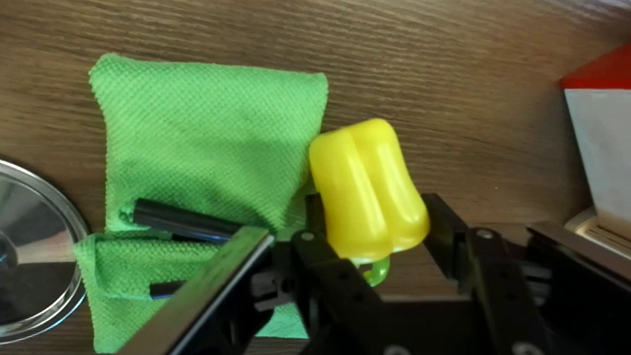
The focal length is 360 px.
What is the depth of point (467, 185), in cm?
22.8
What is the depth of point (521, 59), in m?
0.21
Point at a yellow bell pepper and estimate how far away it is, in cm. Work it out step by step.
Location: (367, 192)
Edge pixels: (346, 126), (387, 257)
Apparent span = √((387 - 346)² + (257 - 126)²) = 137 px
Real span ≈ 5.9 cm
Distance from the camera = focal length × real span / apparent span = 360 × 5.9 / 137 = 15.5 cm
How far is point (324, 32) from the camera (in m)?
0.18
